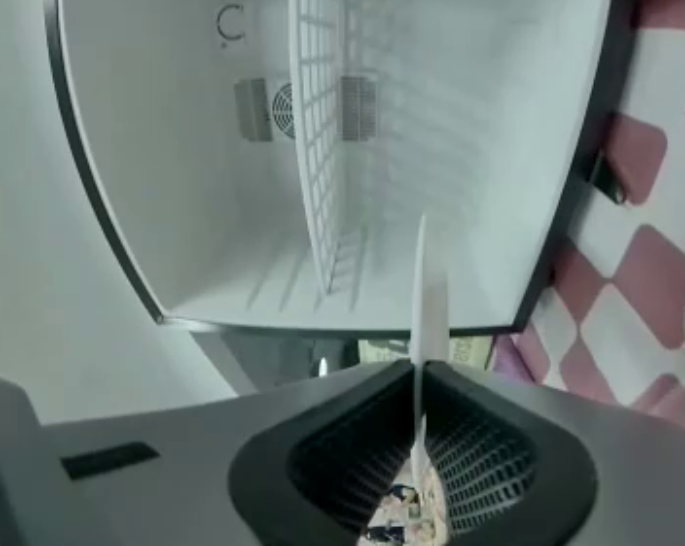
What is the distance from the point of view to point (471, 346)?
48.1 cm

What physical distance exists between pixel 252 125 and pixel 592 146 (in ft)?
1.359

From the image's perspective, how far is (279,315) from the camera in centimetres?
34.1

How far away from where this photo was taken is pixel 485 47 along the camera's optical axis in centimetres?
27.0

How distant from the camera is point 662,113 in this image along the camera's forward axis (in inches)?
4.09

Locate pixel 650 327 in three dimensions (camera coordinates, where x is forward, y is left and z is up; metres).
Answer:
(0.140, -0.214, -0.051)

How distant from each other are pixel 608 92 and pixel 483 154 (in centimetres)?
23.0

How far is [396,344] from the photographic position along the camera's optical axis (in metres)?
0.560

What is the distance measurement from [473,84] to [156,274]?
45.2cm

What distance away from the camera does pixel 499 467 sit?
6.7cm

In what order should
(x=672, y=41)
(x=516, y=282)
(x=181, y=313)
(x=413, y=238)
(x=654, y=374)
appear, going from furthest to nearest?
(x=413, y=238) → (x=181, y=313) → (x=516, y=282) → (x=654, y=374) → (x=672, y=41)

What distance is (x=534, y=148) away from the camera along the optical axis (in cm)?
20.8

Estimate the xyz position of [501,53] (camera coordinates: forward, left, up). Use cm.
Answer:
(24.8, -17.2, 25.4)

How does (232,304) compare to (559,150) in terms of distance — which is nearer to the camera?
(559,150)

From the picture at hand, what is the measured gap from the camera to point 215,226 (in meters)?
0.428

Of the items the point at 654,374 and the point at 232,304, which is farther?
the point at 232,304

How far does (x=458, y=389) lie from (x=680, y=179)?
0.650ft

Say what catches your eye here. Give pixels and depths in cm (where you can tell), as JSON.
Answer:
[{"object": "small white fridge", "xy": [386, 67], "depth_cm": 31.6}, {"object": "thin white strip", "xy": [423, 288]}]
